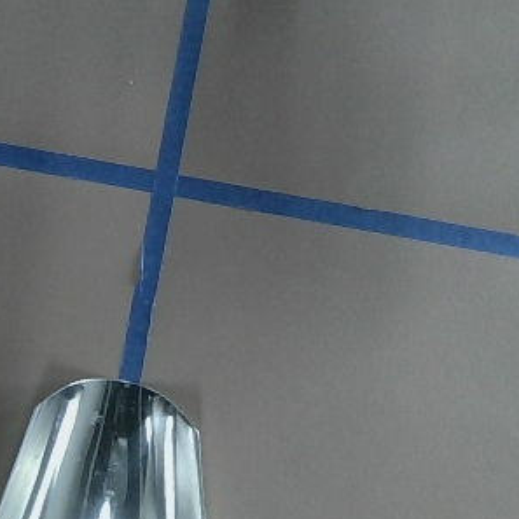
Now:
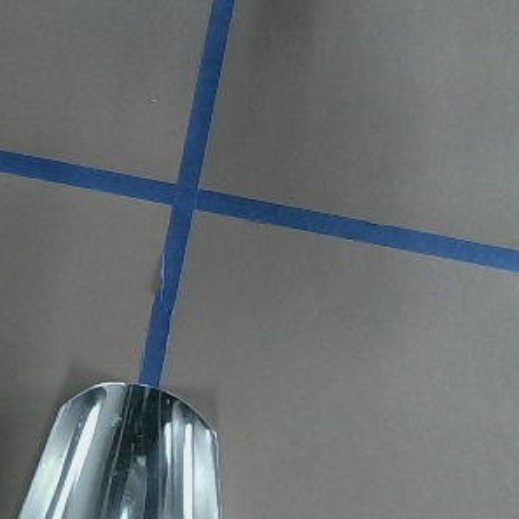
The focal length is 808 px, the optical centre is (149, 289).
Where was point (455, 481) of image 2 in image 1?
[449, 476]
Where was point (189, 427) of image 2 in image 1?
[171, 424]
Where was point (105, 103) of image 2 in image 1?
[80, 87]
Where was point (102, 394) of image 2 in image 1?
[80, 391]
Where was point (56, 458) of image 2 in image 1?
[33, 458]
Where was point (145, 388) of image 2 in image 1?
[125, 385]
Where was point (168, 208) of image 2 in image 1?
[147, 196]
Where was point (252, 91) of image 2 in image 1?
[234, 71]
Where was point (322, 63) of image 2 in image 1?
[307, 41]
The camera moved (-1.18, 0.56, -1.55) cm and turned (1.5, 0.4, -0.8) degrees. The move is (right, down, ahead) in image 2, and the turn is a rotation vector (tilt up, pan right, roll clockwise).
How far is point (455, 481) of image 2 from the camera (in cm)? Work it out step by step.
Same point in image 1: (449, 476)
Lens distortion: small
With the camera's turn undone = (449, 476) rotated by (-1.5, -0.4, 0.8) degrees = (442, 502)
Shift in y = 502 - 481 = 21 px
Pixels from centre = 502 - 289 = 213 px
Depth = (focal length * move down - pixels from centre * move ahead) / shift = (808 * 0.56 - 213 * (-1.55)) / 21 = (452.48 - (-330.15)) / 21 = 782.63 / 21 = 37.3 cm
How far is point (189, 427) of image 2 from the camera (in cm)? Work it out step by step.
Same point in image 1: (171, 424)
Lens distortion: small
With the camera's turn undone = (171, 424) rotated by (-1.5, -0.4, 0.8) degrees = (163, 446)
Shift in x = 163 - 189 = -26 px
Pixels from centre = 163 - 149 = 14 px
Depth = (focal length * move right - pixels from centre * move ahead) / shift = (808 * (-1.18) - 14 * (-1.55)) / (-26) = (-953.44 - (-21.7)) / (-26) = -931.74 / (-26) = 35.8 cm
